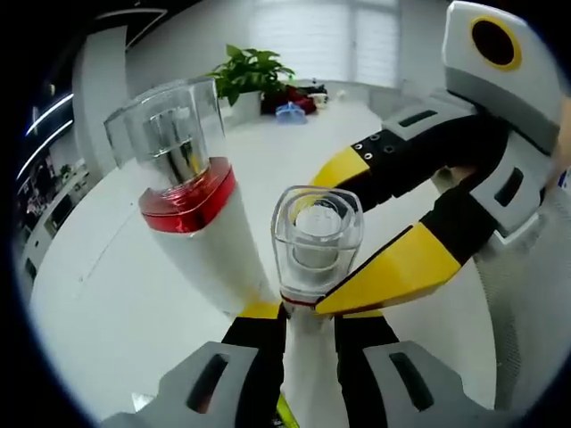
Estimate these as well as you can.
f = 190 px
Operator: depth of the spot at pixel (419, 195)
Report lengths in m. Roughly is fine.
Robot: Around 0.28 m
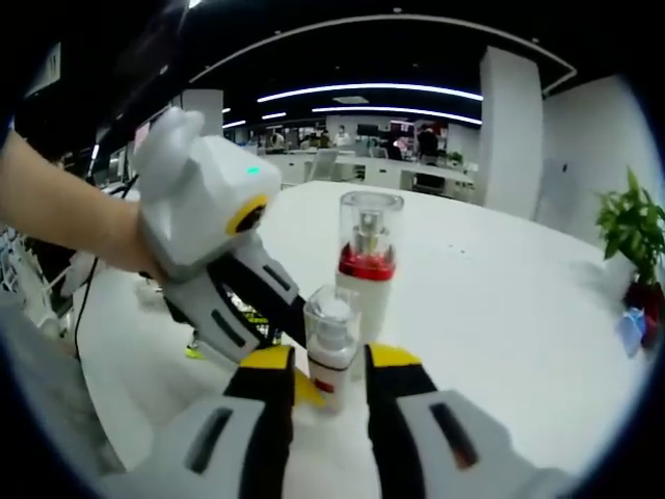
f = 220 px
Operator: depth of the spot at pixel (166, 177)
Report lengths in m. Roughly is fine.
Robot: Around 0.07 m
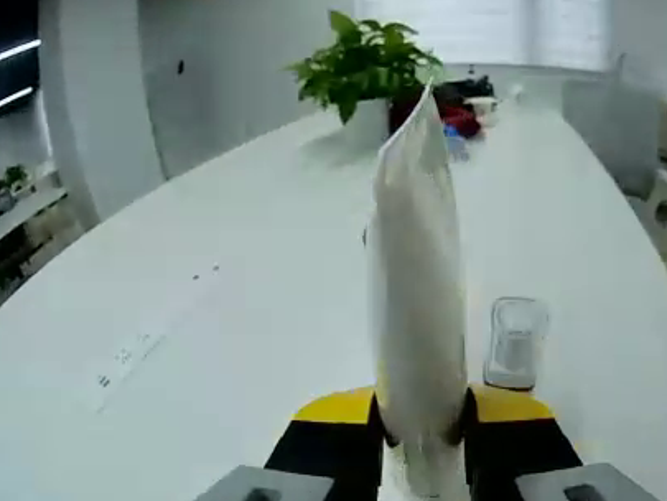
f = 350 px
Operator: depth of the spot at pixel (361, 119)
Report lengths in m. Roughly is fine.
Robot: Around 0.84 m
